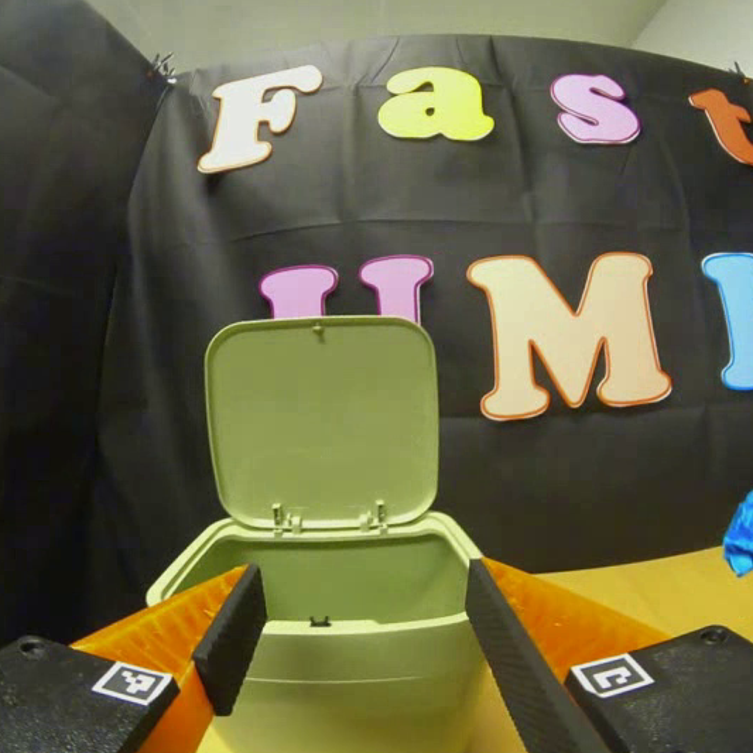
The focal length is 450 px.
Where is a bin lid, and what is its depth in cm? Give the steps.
Location: (318, 382)
Edge pixels: (208, 423), (437, 423)
Span in pixels = 437 - 208 = 229 px
Actual span: about 19.3 cm
Depth = focal length * actual span / span in pixels = 450 * 19.3 / 229 = 37.9 cm
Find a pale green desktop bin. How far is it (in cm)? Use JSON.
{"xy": [387, 579], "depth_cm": 36.0}
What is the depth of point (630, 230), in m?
0.681
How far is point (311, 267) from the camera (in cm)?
78.1
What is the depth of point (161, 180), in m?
0.846
